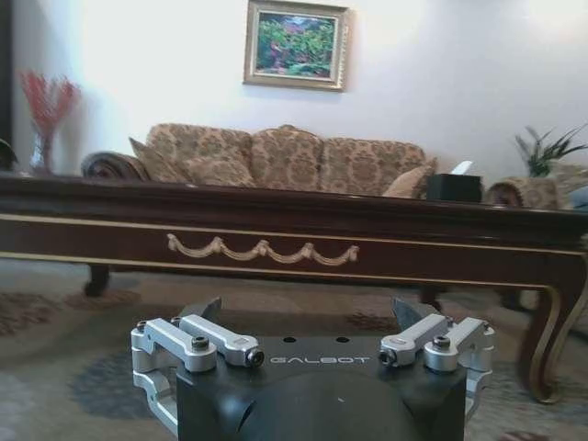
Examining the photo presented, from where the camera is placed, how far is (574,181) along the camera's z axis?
5.396 ft

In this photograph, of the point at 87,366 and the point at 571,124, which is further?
the point at 571,124

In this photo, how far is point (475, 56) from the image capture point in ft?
9.554

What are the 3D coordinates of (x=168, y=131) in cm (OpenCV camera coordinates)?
(-87.0, -65.4, 258.7)

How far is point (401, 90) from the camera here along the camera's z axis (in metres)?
2.911

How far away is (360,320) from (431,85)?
2252 millimetres

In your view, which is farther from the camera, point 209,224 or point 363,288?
point 363,288

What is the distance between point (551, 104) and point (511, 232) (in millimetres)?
2834

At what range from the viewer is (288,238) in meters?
0.867

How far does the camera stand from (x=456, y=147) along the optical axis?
2962mm

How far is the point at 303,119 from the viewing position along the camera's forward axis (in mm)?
2906

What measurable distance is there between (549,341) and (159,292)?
1490 mm

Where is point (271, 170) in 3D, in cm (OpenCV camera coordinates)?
(-12.9, -37.6, 259.9)

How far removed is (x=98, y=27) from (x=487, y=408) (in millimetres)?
3384

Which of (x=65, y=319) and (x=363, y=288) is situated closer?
(x=65, y=319)

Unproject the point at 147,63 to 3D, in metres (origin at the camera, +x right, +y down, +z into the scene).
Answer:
(-1.119, -1.253, 2.819)

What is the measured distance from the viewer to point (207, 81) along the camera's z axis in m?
2.849

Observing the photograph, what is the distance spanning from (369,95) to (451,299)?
1.775 metres

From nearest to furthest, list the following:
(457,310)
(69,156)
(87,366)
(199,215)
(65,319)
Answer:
(199,215), (87,366), (65,319), (457,310), (69,156)

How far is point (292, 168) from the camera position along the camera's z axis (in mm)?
2610

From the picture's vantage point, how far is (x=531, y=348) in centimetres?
94.3

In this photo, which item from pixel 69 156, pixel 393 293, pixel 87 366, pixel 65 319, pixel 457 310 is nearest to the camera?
pixel 87 366

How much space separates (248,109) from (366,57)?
1.034m
